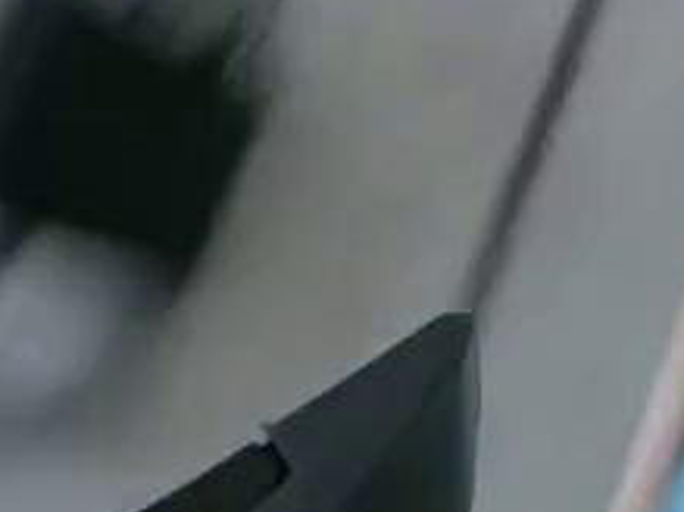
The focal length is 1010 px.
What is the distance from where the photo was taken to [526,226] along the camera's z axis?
6.180 ft

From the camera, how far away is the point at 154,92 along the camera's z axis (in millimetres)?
2542

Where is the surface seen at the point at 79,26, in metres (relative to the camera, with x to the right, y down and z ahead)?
(-0.568, -0.519, 2.422)

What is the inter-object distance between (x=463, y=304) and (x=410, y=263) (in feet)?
0.658

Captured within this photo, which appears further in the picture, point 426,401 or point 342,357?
point 342,357

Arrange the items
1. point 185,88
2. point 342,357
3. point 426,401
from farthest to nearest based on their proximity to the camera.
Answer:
point 185,88, point 342,357, point 426,401

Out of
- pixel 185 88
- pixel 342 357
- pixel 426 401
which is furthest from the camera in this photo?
pixel 185 88

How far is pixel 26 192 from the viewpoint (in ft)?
7.877

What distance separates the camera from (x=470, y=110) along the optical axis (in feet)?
7.028

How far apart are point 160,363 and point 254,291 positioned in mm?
350

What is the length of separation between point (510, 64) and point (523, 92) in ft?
0.315

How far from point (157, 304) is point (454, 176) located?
3.268 ft

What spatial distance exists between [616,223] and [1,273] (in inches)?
73.29

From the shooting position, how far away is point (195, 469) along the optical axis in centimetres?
238.4

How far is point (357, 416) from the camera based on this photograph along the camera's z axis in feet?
0.268

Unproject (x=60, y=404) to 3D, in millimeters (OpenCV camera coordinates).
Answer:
(-716, 387, 2964)

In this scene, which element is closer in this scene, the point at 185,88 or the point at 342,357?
the point at 342,357

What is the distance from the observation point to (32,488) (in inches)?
114.27

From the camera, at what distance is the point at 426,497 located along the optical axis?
8.5 centimetres

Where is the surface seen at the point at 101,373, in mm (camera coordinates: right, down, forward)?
(-596, 297, 2864)

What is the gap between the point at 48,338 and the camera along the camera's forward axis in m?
3.148

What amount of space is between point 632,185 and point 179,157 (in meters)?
1.253

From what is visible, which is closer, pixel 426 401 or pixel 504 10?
pixel 426 401
